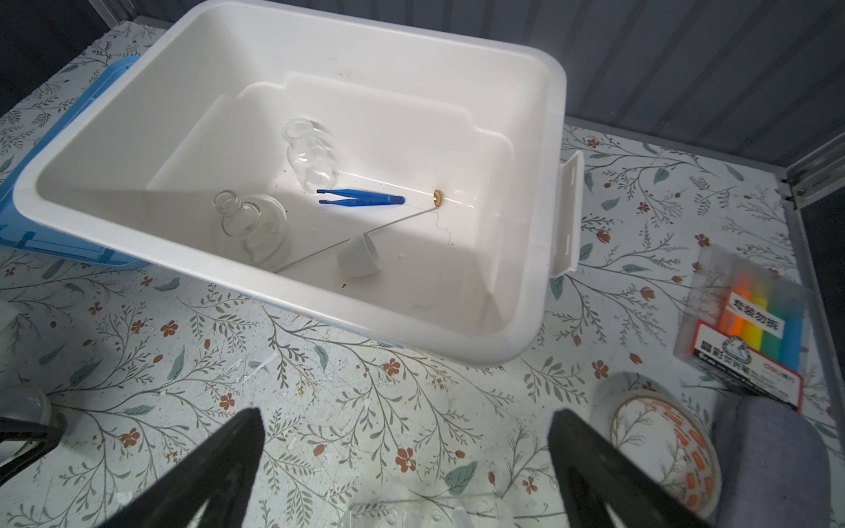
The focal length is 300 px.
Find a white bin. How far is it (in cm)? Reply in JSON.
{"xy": [366, 320], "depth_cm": 14.6}
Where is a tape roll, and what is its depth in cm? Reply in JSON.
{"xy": [659, 447], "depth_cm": 26.8}
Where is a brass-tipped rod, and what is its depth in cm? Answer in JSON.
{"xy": [436, 196], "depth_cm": 37.5}
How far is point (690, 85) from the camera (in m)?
0.39
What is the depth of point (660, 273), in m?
0.34
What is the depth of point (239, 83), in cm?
31.1
